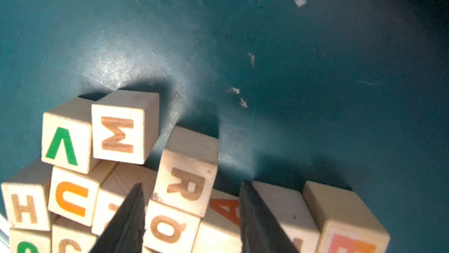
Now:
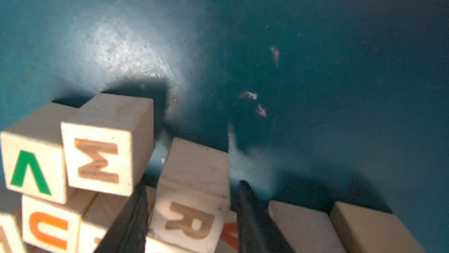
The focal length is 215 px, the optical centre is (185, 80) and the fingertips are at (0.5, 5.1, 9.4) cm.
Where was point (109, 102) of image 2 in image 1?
[125, 94]
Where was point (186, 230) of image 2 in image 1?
[183, 192]
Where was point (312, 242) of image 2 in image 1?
[284, 208]
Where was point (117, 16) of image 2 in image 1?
[134, 30]
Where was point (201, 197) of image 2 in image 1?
[195, 162]
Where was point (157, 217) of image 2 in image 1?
[160, 181]
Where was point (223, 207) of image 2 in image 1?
[212, 171]
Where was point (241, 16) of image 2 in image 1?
[225, 30]
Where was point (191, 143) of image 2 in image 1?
[188, 130]
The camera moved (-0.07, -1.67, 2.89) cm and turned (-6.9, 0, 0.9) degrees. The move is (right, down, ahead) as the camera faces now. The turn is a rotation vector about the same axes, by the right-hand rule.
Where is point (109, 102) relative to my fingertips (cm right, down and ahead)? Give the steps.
Same point in image 1: (125, 94)
Lens distortion: small
Without the rotation = (125, 94) rotated by (6.9, 0, -0.9) degrees = (125, 69)
Disparity in y = 69 − 102 = -33 px
Pixels from centre = 69 − 80 = -11 px
Depth = (focal length × move down − pixels from centre × move ahead) ÷ disparity = (215 × (-1.67) − (-11) × 2.89) ÷ (-33) = (-359.05 − (-31.79)) ÷ (-33) = -327.26 ÷ (-33) = 9.9 cm
Right of the camera = (x − centre x) × depth ÷ focal length = (109 − 185) × 9.9 ÷ 215 = -3.5 cm
Down from the camera = (y − centre y) × depth ÷ focal length = (102 − 80) × 9.9 ÷ 215 = 1.0 cm
From the fingertips = (right, down, depth) − fingertips = (-3.5, 1.0, 9.9) − (0.5, 5.1, 9.4) = (-4.0, -4.1, 0.5) cm
Between the fingers? no
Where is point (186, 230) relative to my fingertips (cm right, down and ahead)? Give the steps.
Same point in image 1: (183, 192)
Lens distortion: small
Without the rotation = (183, 192) rotated by (6.9, 0, -0.9) degrees = (185, 161)
Disparity in y = 161 − 230 = -69 px
Pixels from centre = 161 − 80 = 81 px
Depth = (focal length × move down − pixels from centre × move ahead) ÷ disparity = (215 × (-1.67) − 81 × 2.89) ÷ (-69) = (-359.05 − 234.09) ÷ (-69) = -593.14 ÷ (-69) = 8.6 cm
Right of the camera ≈ 0.0 cm
Down from the camera ≈ 5.6 cm
From the fingertips = (right, down, depth) − fingertips = (0.0, 5.6, 8.6) − (0.5, 5.1, 9.4) = (-0.5, 0.5, -0.8) cm
Between the fingers? yes
